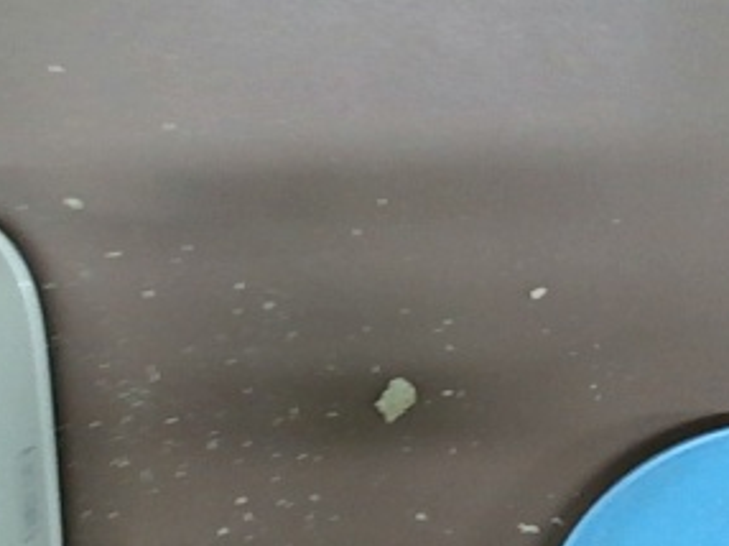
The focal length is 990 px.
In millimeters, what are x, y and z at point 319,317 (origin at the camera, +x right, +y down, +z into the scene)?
(-19, 19, 416)

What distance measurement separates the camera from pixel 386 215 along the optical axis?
40.6 cm

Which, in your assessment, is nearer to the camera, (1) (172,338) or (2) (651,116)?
(2) (651,116)

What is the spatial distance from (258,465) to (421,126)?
6.41 inches

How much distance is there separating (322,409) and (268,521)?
0.059 m

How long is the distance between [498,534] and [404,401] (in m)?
0.075

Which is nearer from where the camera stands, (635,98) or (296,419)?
(635,98)

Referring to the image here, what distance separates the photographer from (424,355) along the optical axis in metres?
0.418

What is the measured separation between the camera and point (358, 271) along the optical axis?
1.349 ft

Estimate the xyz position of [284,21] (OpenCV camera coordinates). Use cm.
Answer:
(-3.2, -9.8, 39.0)

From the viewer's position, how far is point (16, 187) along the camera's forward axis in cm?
40.8

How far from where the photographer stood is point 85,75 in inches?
15.61

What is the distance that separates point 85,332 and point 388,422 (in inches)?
5.32

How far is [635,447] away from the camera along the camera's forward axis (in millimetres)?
425

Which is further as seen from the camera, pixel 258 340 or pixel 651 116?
pixel 258 340

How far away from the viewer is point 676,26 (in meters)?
0.385

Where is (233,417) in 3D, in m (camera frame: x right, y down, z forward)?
(-0.057, 0.063, 0.428)

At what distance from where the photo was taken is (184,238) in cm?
41.1

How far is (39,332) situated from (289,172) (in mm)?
122

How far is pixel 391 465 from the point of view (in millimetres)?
430
